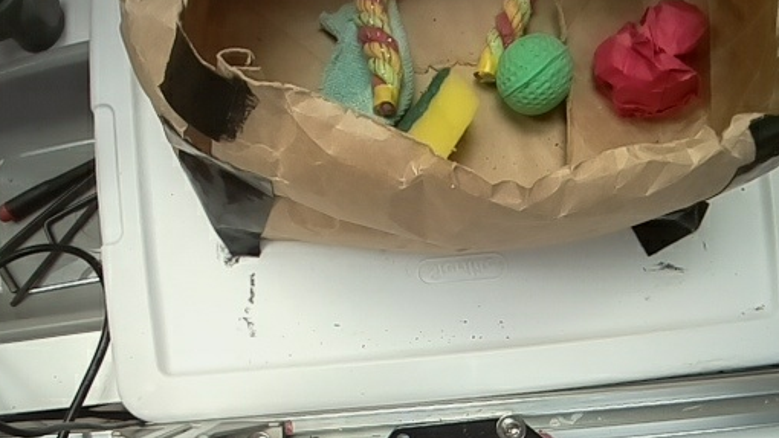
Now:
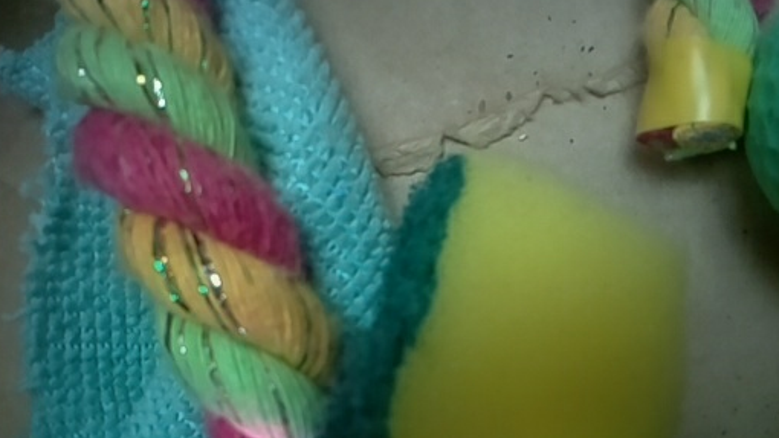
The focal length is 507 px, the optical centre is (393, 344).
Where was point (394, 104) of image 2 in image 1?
[418, 56]
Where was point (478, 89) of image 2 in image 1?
[440, 57]
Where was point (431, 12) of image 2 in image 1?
[432, 35]
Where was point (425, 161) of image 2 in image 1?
[423, 71]
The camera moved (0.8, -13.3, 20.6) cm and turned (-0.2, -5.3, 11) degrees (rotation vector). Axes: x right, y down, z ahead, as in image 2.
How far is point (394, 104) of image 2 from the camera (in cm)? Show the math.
In image 1: (418, 56)
Lens distortion: too large to triangulate
Depth by eye ≈ 7.5 cm
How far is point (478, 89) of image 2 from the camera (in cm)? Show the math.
In image 1: (440, 57)
Lens distortion: too large to triangulate
Depth by eye ≈ 7.4 cm
